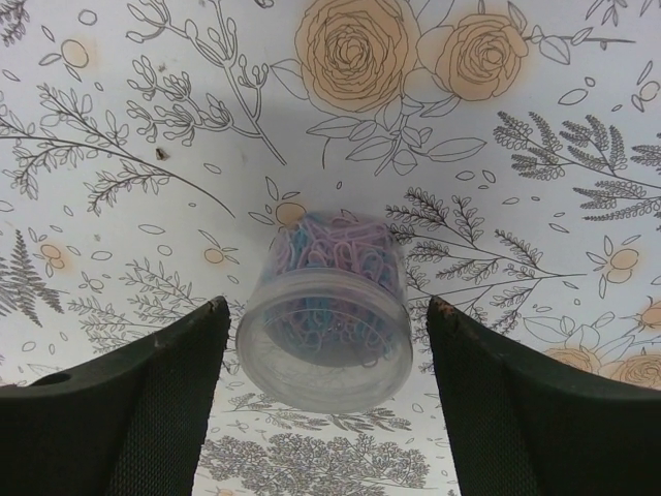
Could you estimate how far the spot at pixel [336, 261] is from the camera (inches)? 5.1 in
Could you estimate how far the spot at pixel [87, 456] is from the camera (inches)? 2.6 in
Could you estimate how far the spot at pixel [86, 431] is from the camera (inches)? 2.5 in
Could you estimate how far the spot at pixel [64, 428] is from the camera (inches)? 2.3 in
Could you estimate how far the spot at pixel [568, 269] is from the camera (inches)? 6.7 in
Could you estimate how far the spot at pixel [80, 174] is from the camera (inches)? 6.5 in
